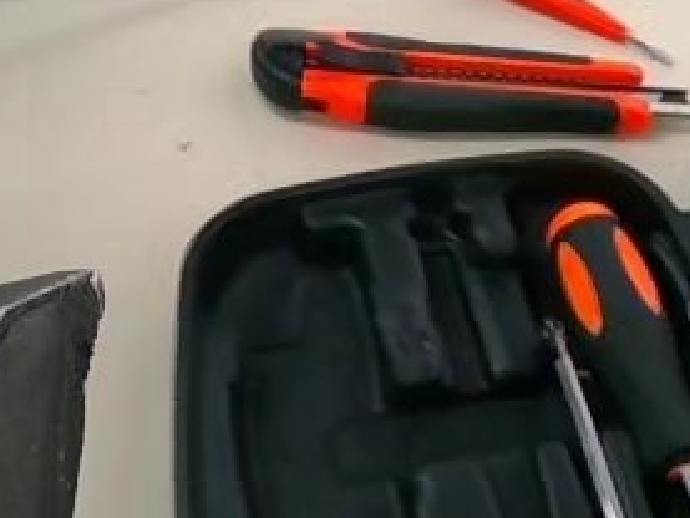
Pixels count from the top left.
Distance of point (x=631, y=429) from camera < 50 cm? -> Yes
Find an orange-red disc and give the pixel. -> I can't find the orange-red disc in this picture.
Depth of point (x=389, y=58) from the viewer? -> 33.8 cm
Quick one: depth of the case at (x=297, y=332)? -> 27.6 cm
